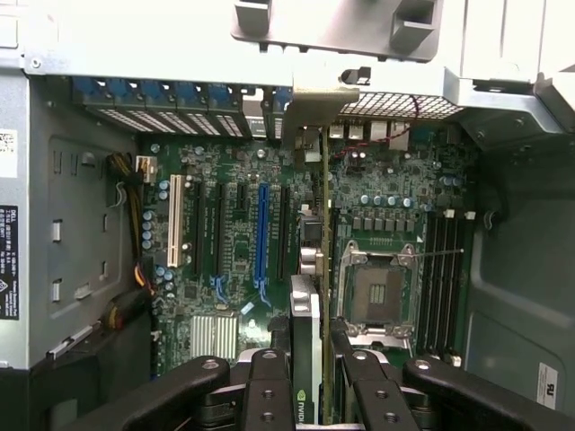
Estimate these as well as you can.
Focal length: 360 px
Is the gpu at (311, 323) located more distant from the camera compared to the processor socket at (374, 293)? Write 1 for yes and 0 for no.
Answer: 0
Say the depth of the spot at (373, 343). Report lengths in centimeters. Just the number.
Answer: 34.2
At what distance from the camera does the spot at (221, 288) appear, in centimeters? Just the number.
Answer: 33.7
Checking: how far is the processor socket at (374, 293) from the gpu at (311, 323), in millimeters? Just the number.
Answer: 231
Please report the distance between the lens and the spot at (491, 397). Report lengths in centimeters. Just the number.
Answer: 8.4
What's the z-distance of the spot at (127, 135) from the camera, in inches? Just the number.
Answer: 12.2
